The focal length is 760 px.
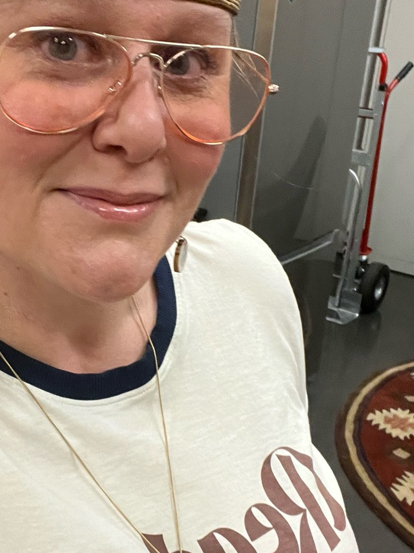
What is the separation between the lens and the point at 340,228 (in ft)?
11.6

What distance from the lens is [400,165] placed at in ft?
15.2

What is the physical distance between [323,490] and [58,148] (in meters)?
0.48

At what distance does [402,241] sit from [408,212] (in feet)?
0.58

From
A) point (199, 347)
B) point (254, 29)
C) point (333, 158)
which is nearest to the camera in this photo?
point (199, 347)

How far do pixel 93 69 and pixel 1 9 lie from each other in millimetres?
78

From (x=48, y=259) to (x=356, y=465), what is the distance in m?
2.42

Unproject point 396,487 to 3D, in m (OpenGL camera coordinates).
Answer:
(0.67, -0.76, -2.71)

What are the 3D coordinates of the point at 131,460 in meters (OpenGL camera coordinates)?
(-0.07, -0.17, -0.67)

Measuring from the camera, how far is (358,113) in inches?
135

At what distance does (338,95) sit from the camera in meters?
3.12

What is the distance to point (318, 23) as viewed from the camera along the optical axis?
9.28 feet

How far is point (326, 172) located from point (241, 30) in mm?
740

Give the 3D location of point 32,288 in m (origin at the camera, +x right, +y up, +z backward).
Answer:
(-0.15, -0.01, -0.65)

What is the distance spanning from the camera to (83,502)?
61cm

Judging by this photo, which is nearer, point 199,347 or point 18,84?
point 18,84

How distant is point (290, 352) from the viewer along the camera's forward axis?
3.02 feet

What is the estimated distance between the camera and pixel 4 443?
1.93 feet

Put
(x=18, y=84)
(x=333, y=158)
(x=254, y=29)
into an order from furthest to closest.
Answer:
(x=333, y=158)
(x=254, y=29)
(x=18, y=84)

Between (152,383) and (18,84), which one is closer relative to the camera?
(18,84)

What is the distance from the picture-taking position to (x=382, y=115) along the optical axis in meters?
4.10

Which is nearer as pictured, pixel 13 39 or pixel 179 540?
pixel 13 39

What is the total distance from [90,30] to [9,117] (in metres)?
0.09
